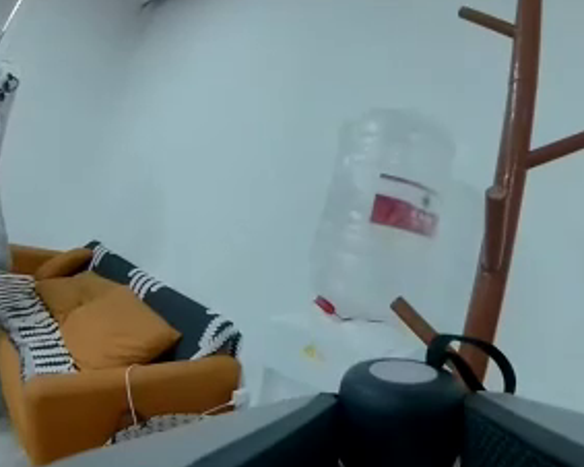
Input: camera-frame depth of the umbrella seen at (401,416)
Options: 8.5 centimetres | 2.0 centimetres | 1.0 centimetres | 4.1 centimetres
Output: 8.5 centimetres
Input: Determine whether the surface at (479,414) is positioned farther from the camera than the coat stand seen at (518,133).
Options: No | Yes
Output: No
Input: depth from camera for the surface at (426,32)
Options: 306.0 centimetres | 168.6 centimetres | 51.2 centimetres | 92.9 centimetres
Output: 92.9 centimetres
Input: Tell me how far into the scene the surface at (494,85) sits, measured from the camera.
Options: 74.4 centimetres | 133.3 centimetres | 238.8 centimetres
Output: 74.4 centimetres
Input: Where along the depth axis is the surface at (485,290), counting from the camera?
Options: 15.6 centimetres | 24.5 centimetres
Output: 24.5 centimetres
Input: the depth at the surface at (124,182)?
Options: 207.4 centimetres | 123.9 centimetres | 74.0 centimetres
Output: 207.4 centimetres
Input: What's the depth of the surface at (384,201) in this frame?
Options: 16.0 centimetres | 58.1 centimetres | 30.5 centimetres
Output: 58.1 centimetres
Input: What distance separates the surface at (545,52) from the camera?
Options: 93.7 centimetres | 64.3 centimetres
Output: 64.3 centimetres
